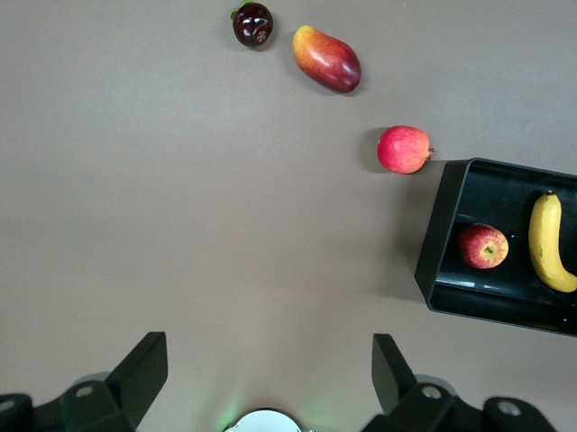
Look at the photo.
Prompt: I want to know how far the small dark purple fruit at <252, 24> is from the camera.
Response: 51.1 centimeters

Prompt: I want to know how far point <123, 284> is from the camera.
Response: 66.6 centimeters

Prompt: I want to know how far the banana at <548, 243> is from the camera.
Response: 57.4 centimeters

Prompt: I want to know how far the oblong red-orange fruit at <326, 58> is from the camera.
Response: 51.0 centimeters

